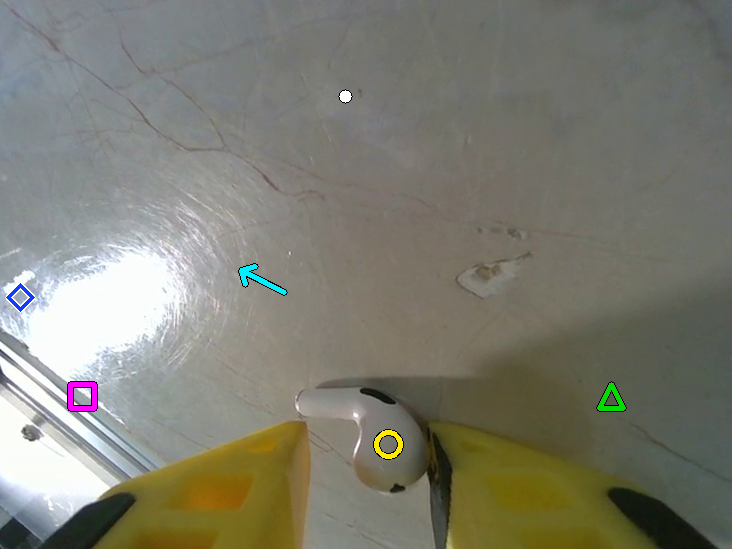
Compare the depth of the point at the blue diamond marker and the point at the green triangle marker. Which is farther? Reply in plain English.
It's the point at the blue diamond marker.
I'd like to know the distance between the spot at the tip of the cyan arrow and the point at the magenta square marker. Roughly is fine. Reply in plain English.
Close to 143 millimetres.
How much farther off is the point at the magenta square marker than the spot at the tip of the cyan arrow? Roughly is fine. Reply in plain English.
Roughly 95 millimetres farther from the camera.
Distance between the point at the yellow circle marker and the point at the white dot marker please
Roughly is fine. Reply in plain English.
roughly 62 millimetres
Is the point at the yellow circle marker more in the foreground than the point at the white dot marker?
No.
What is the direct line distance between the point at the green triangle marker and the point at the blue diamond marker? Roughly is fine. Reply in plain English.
~187 millimetres
